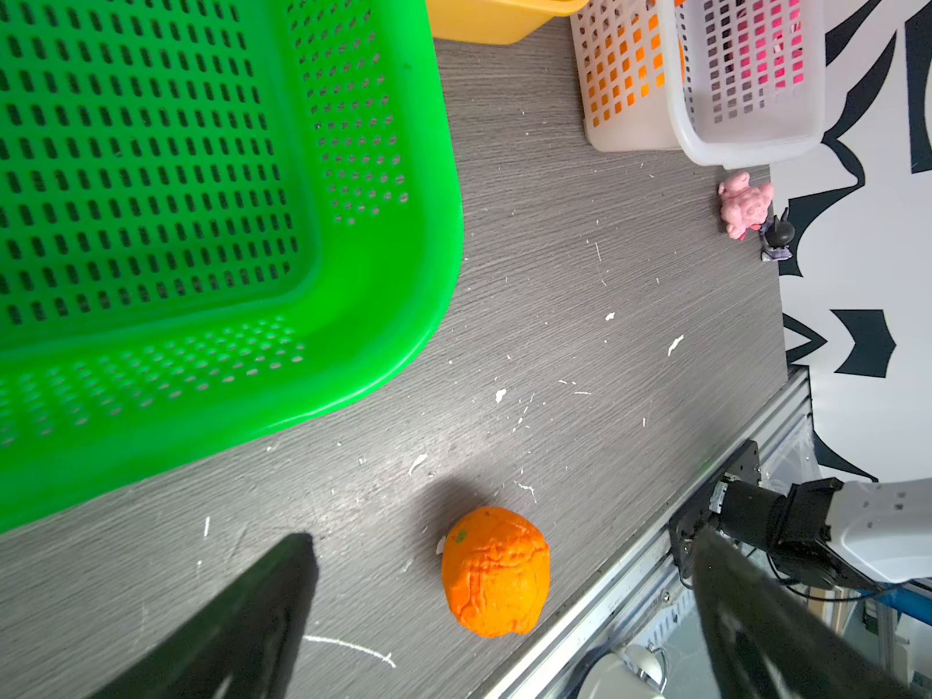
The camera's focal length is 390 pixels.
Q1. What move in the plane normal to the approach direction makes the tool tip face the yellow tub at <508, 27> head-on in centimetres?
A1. Needs 1.0 centimeters to the right and 14.0 centimeters up to point at the yellow tub at <508, 27>.

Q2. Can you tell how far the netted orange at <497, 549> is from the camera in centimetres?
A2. The camera is 23.2 centimeters from the netted orange at <497, 549>.

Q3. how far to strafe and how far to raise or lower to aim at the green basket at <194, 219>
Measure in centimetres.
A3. The offset is 14.1 centimeters to the left and 5.1 centimeters up.

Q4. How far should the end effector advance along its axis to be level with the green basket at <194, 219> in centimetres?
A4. Roughly 12.5 centimeters.

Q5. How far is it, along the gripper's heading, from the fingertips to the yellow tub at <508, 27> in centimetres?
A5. Close to 24.1 centimeters.

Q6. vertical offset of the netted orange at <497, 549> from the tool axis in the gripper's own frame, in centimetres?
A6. The up/down offset of the netted orange at <497, 549> from the tool axis, in the gripper's own frame, is 12.2 centimeters down.

